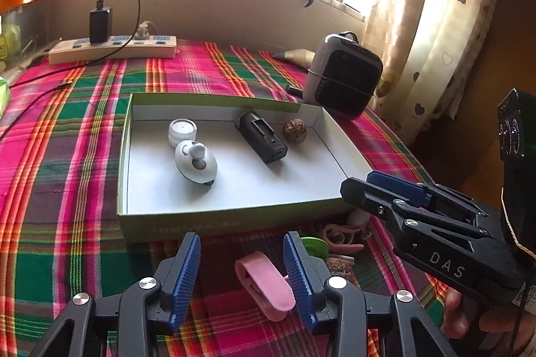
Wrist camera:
Nudge the brown wrinkled walnut a little rightward in the picture: are the knob and the brown wrinkled walnut then further apart or closer together?

further apart

Is it untrue that the brown wrinkled walnut is not right of the knob?

yes

Would the black rectangular charger cradle have a bigger row number than the pink flat silicone clip in an image array where row 0 is the top?

no

If the black rectangular charger cradle were put where the pink flat silicone clip is and the pink flat silicone clip where the black rectangular charger cradle is, would the pink flat silicone clip be moving away from the camera?

yes

With one ping from a sonar on the camera, would it pick up the echo off the pink flat silicone clip after the one off the black rectangular charger cradle?

no

